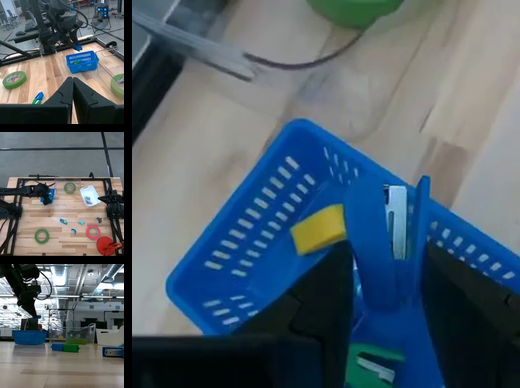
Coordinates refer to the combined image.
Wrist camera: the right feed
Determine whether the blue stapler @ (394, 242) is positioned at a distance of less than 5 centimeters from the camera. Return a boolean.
False

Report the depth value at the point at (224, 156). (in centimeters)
27.5

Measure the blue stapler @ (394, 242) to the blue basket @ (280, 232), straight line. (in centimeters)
14.0

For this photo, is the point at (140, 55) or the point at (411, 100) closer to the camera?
point at (411, 100)

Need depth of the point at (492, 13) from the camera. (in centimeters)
25.4

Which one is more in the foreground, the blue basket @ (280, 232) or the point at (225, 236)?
point at (225, 236)

